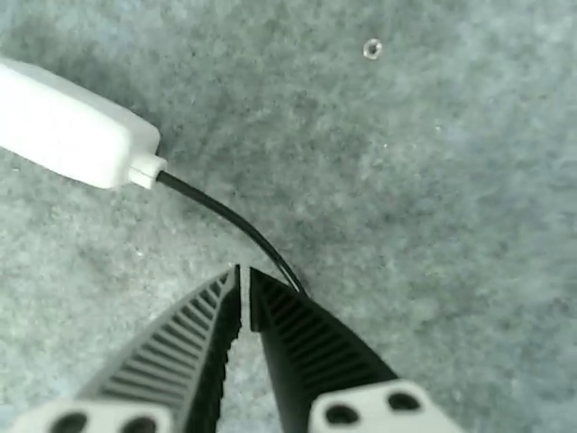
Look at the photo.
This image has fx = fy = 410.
Tell me the distance between the camera and the white plug seen at [73, 126]. Use centimeters. Answer in JSON.
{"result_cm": 10.8}
What depth would a depth sensor at the camera report for point [124, 74]? Use centimeters. Answer in JSON.
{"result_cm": 12.8}
what is distance between point [124, 74] and the white plug seen at [73, 126]
Use centimeters. Answer in JSON.
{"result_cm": 3.0}
How far off is point [387, 122] from whoever took this picture? Use centimeters. Answer in JSON.
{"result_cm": 11.6}
